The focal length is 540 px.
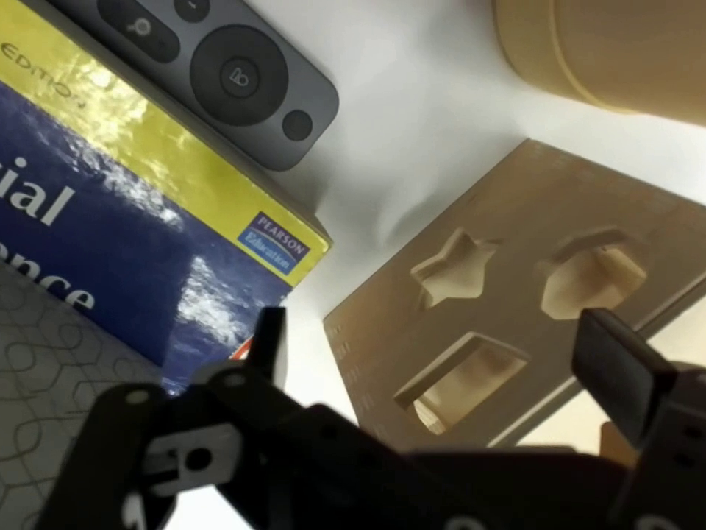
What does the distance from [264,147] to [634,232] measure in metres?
0.145

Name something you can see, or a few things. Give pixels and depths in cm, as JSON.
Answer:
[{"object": "remote", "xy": [266, 82], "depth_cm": 21.9}]

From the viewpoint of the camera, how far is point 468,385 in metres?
0.205

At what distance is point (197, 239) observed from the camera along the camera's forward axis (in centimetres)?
20.1

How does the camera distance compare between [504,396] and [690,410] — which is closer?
[690,410]

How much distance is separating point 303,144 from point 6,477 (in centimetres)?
16.2

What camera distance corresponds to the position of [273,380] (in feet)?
0.413

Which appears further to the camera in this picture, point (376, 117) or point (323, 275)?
point (323, 275)

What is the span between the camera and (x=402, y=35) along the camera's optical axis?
0.754 feet

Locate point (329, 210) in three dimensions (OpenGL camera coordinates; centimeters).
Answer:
(-1.2, 2.6, -25.6)

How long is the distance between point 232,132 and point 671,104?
0.518ft

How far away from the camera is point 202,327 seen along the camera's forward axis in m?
0.217

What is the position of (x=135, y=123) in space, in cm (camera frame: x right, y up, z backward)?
(-7.4, 4.8, -18.0)

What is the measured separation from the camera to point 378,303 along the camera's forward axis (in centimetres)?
26.0

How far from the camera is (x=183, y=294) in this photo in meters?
0.209

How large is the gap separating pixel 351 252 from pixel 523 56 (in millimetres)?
115

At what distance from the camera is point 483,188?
263 millimetres

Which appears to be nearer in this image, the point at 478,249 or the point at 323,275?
the point at 478,249
